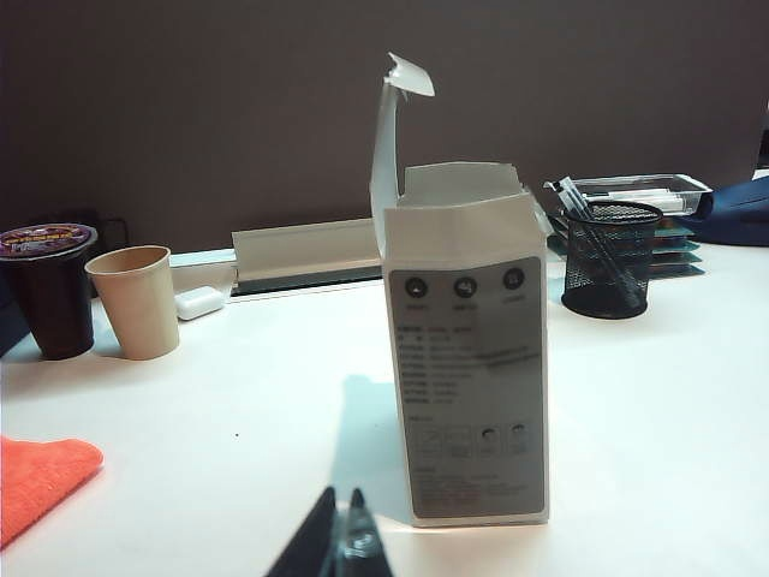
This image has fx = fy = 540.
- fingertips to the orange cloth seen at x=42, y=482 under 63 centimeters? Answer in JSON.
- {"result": true}
